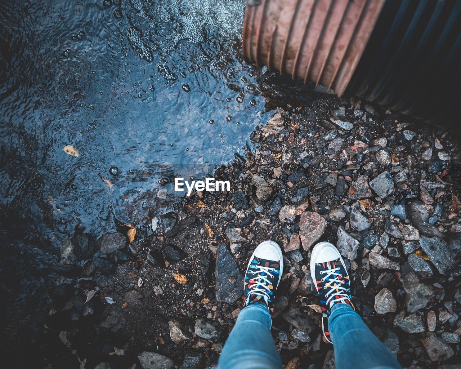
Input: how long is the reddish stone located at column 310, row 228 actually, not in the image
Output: 9.9 cm.
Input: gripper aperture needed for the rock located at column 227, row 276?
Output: 7.0 cm.
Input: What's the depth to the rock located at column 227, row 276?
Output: 82.8 cm.
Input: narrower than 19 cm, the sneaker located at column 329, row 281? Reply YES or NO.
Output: YES.
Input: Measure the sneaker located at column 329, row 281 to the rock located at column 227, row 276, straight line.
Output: 25.8 cm.
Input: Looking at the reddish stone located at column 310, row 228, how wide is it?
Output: 6.6 cm.
